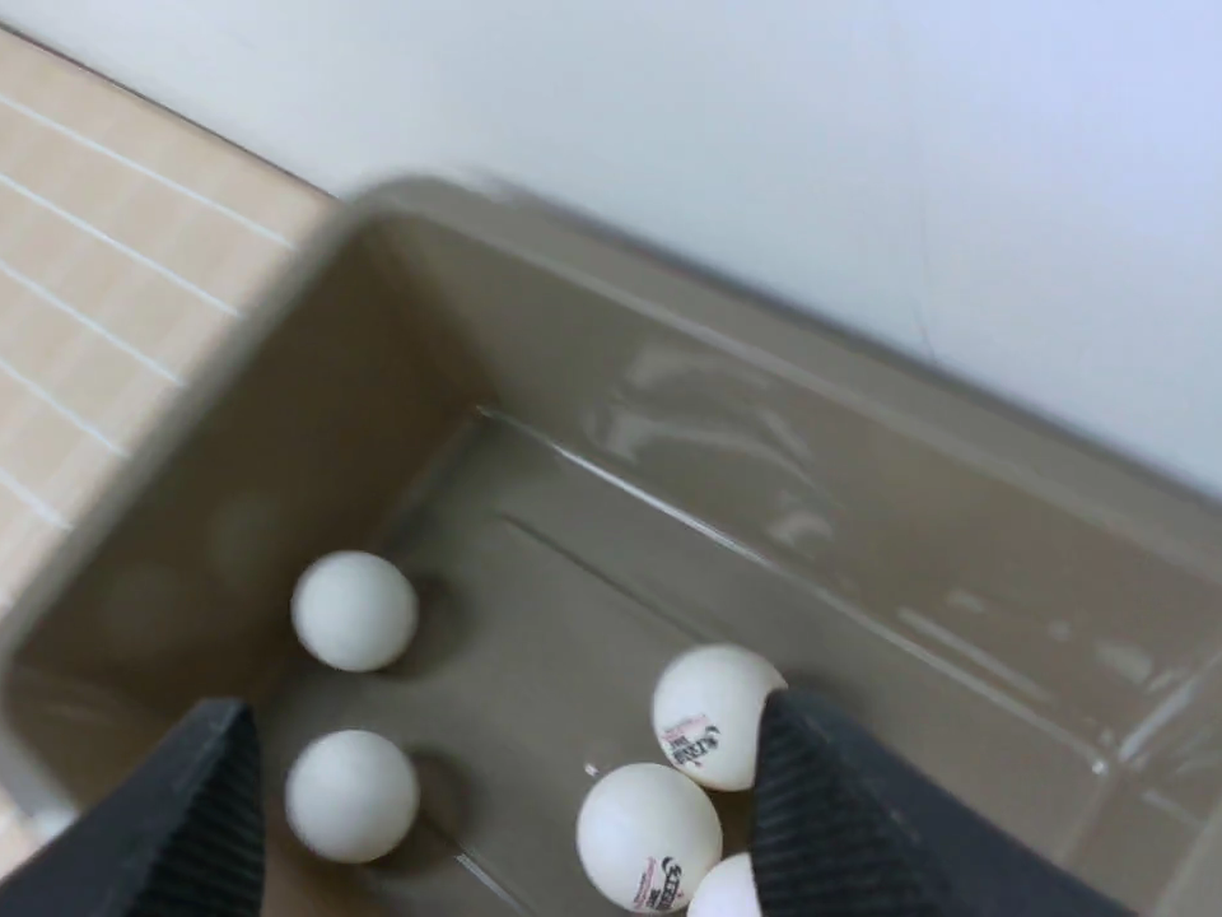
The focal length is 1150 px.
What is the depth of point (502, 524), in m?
0.415
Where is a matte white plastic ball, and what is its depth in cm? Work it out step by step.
Pixel: (647, 823)
Edge pixels: (587, 796), (701, 876)
Apparent size = √((701 − 587)² + (876 − 796)²) = 139 px
Actual size ≈ 3.7 cm
Distance from the camera = focal length × actual size / apparent size = 1150 × 3.7 / 139 = 30.6 cm
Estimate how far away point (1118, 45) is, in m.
0.169
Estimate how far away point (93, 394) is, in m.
0.524
